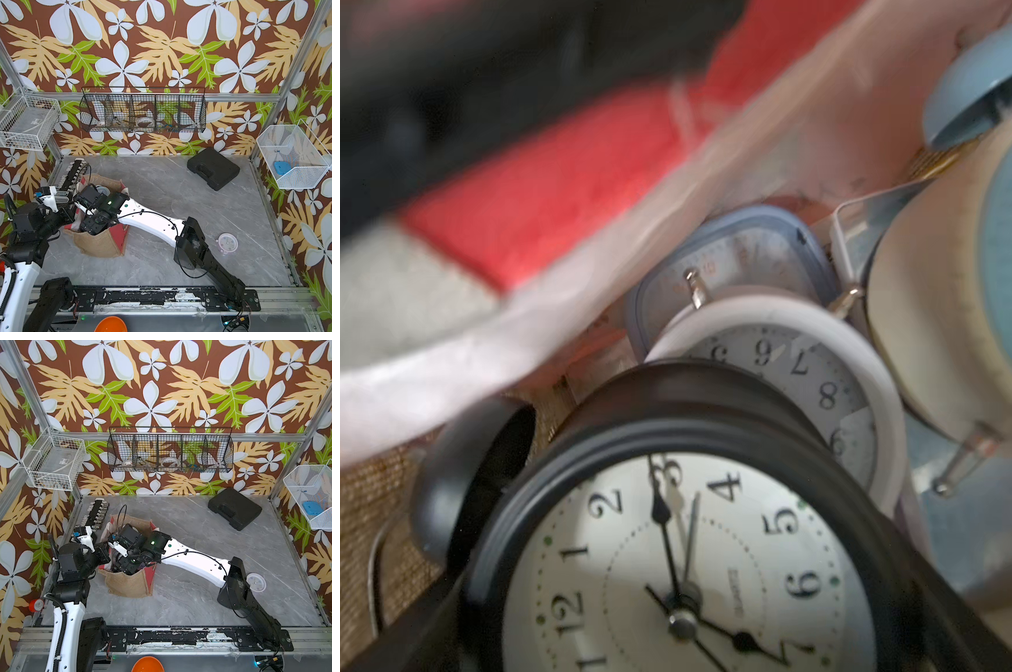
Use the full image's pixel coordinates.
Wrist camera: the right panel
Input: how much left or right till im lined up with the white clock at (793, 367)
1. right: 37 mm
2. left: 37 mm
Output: 1
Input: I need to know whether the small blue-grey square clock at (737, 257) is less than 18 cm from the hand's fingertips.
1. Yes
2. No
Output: 1
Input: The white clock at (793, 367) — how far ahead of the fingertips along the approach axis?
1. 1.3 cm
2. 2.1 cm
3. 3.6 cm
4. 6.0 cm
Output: 3
